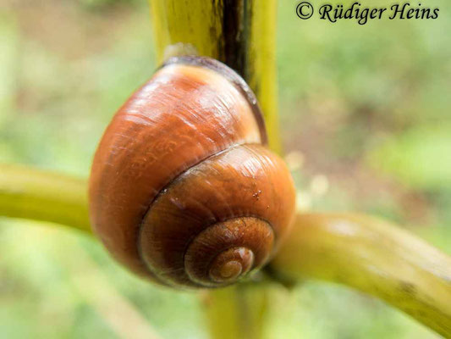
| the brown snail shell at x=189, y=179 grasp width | 21 millimeters |
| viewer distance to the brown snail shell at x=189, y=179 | 74 millimeters |
